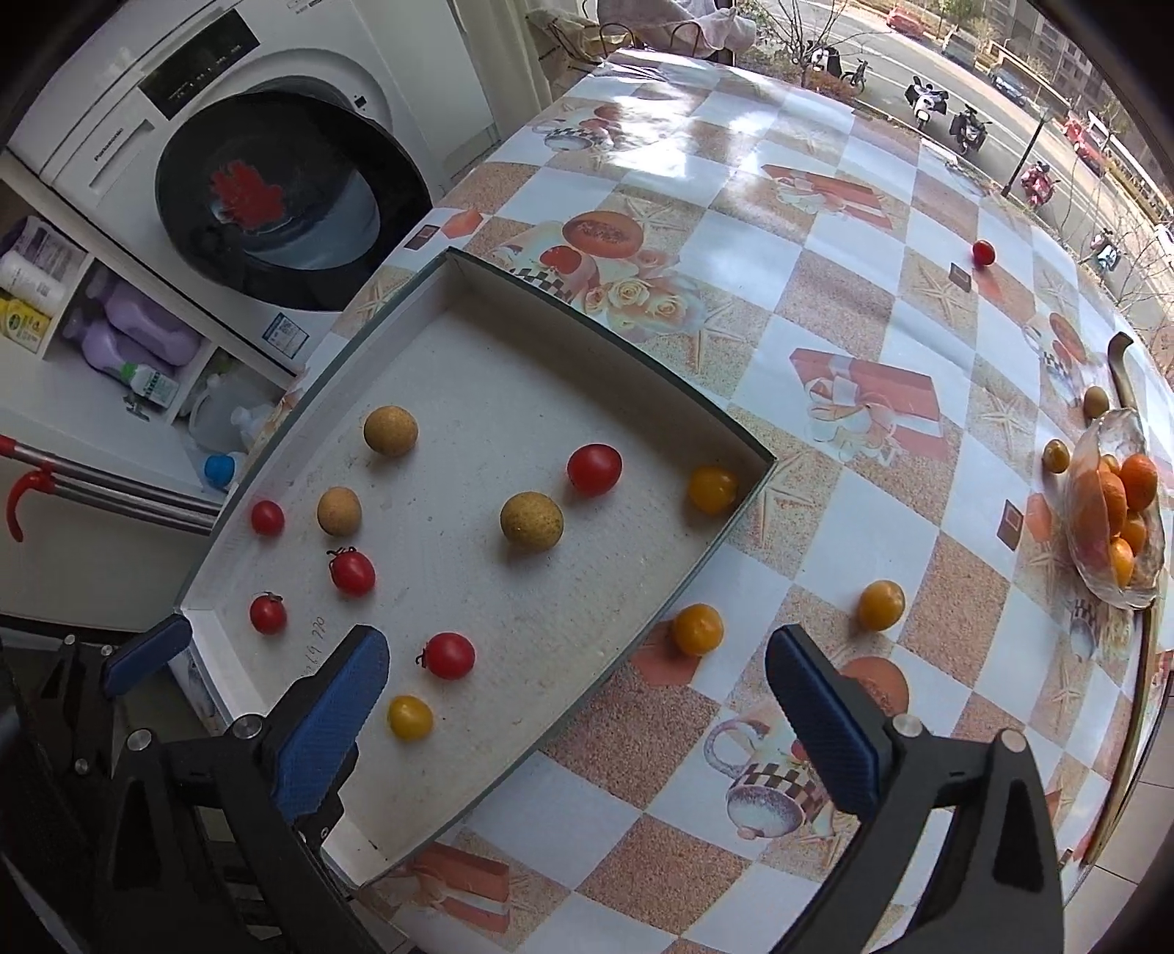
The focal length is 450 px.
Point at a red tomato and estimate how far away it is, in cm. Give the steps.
Location: (593, 468)
Opposite edges: (570, 481), (620, 456)
Size in pixels = √((620 − 570)² + (481 − 456)²) = 56 px
Real size ≈ 2.4 cm
Distance from the camera = focal length × real size ÷ size in pixels = 450 × 2.4 ÷ 56 = 19.3 cm
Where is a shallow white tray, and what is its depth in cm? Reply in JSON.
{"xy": [507, 379], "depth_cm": 22.8}
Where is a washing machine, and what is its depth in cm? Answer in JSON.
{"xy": [258, 220], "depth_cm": 42.8}
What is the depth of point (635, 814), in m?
0.172
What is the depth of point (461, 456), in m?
0.220
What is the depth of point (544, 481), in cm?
21.0
